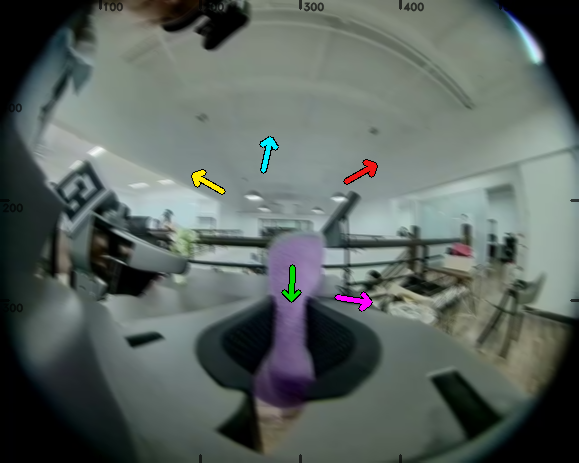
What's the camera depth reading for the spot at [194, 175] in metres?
3.09 m.
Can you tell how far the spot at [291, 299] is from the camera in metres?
0.07 m.
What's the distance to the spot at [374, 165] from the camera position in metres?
3.69 m.
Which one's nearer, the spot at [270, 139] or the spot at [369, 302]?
The spot at [369, 302].
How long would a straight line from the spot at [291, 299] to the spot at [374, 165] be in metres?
4.94 m.
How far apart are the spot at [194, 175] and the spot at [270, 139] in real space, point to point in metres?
2.28 m.
